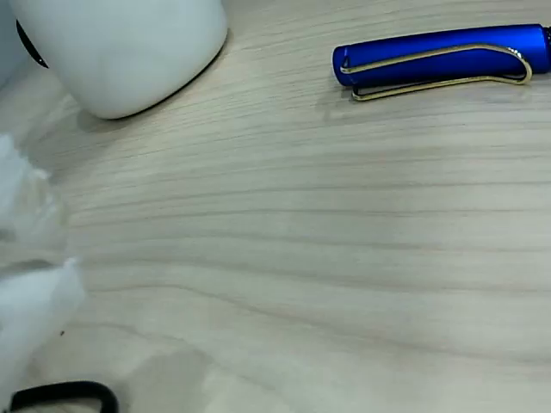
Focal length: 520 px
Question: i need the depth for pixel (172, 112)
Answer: It's 3.7 in away.

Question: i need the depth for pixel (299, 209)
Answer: It's 2.5 in away.

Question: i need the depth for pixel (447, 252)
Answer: It's 2.0 in away.

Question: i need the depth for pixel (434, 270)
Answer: It's 1.9 in away.

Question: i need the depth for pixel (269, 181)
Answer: It's 2.7 in away.

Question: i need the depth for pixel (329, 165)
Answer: It's 2.6 in away.

